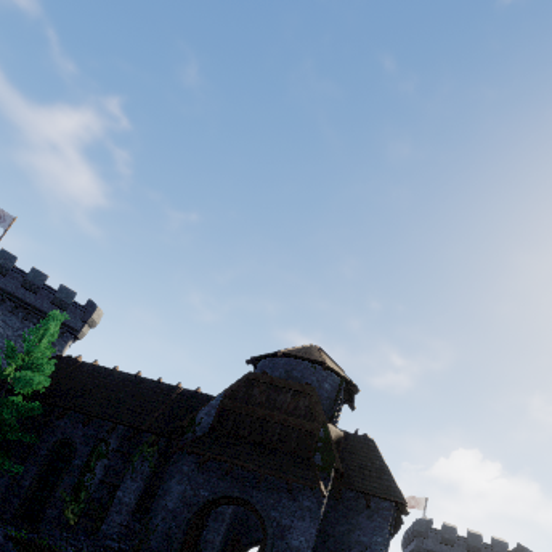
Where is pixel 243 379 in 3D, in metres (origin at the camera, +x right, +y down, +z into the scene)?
(-1.37, 4.80, 22.25)

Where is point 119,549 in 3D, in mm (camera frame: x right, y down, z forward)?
(-6617, 11851, 20965)

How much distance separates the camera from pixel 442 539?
4701cm

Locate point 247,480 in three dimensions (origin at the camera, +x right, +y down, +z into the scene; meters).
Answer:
(-1.08, 8.32, 19.56)

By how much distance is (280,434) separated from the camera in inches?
814

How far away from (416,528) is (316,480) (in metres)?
37.1

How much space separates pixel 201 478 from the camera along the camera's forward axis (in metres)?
19.8

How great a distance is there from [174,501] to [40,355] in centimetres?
941

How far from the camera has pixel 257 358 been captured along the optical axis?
27.8m

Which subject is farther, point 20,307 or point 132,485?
point 20,307

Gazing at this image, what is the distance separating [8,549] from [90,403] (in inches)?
399

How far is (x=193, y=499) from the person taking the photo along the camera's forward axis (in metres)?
19.3

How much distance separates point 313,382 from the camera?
25.5 metres

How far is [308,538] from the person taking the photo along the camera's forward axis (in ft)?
59.0

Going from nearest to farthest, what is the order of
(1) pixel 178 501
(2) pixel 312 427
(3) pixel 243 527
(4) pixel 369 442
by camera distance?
(1) pixel 178 501 → (2) pixel 312 427 → (4) pixel 369 442 → (3) pixel 243 527

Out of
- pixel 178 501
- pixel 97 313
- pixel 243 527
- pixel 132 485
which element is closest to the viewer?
pixel 178 501

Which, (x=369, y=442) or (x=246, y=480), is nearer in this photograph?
(x=246, y=480)

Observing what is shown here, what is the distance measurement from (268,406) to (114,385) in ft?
31.9

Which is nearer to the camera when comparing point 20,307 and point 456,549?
point 20,307

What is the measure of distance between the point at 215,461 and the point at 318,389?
23.7 ft

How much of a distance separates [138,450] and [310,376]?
8950mm

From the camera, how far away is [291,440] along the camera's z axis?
20.4 metres

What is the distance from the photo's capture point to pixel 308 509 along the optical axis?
1861 centimetres
